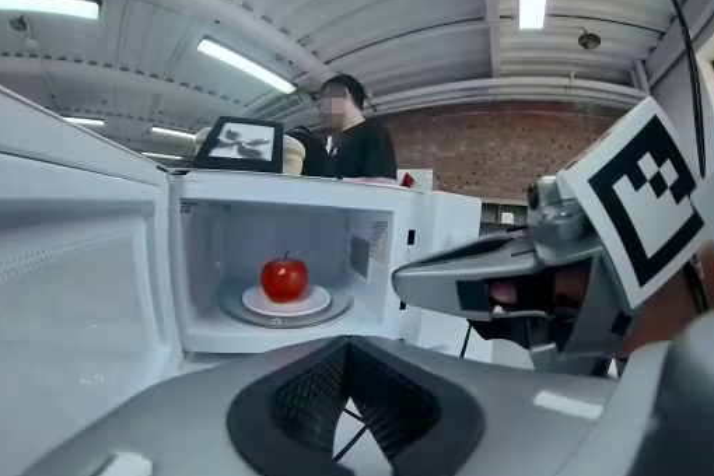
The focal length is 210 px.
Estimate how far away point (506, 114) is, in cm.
194.4
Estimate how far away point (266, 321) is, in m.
0.282
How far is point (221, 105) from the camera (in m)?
2.955
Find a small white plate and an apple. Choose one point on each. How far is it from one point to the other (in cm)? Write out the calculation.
Small white plate: at (315, 300), depth ≈ 35.4 cm
Apple: at (284, 277), depth ≈ 31.8 cm
Gap in the image plane ≈ 6.3 cm
Depth gap = 35.4 − 31.8 = 3.6 cm
Total distance = √(gap in the image plane² + depth gap²) = √(6.3² + 3.6²) = 7.3 cm
